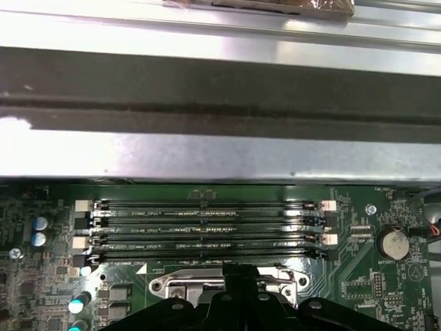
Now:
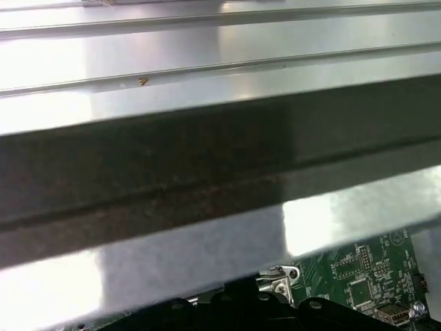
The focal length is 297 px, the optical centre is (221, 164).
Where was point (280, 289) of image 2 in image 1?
[287, 292]
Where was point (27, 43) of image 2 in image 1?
[111, 29]
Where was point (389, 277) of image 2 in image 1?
[399, 310]
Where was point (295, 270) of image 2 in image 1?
[304, 279]
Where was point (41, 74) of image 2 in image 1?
hidden
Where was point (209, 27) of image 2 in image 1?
[270, 40]
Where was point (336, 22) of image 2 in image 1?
[392, 54]
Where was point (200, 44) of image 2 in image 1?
[257, 54]
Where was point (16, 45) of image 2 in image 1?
[102, 29]
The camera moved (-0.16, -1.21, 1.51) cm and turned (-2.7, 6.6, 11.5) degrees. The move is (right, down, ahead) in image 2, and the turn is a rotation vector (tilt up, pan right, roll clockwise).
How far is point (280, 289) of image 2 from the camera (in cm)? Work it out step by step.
Same point in image 1: (287, 292)
Lens distortion: small
Corrected for the turn = (287, 292) rotated by (2.7, -6.6, -11.5) degrees = (273, 261)
Parallax in y = 261 - 289 = -28 px
Pixels from centre = 261 - 164 = 97 px
Depth = (focal length × move down - pixels from centre × move ahead) / parallax = (297 × (-1.21) - 97 × 1.51) / (-28) = (-359.37 - 146.47) / (-28) = -505.84 / (-28) = 18.1 cm
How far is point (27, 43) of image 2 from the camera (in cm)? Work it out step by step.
Same point in image 1: (111, 29)
Lens distortion: small
Corrected for the turn = (111, 29) rotated by (2.7, -6.6, -11.5) degrees = (39, 34)
Parallax in x = 39 - 27 = 12 px
Pixels from centre = 39 - 221 = -182 px
Depth = (focal length × move right - pixels from centre × move ahead) / parallax = (297 × (-0.16) - (-182) × 1.51) / 12 = (-47.52 - (-274.82)) / 12 = 227.3 / 12 = 18.9 cm
